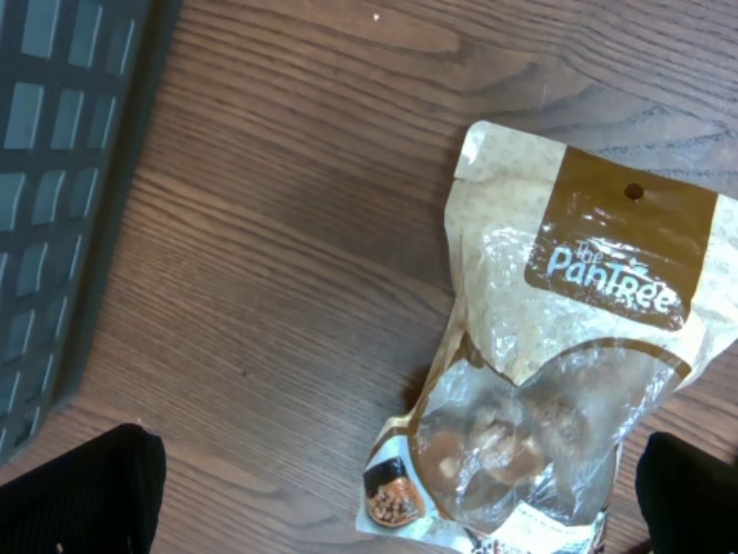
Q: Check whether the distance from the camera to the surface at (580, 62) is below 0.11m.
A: no
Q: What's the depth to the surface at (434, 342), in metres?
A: 0.276m
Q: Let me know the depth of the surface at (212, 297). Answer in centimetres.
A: 30.6cm
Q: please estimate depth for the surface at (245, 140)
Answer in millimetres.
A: 282mm
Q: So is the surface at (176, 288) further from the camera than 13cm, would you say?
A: yes
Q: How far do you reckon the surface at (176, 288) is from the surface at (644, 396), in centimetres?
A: 26.2cm
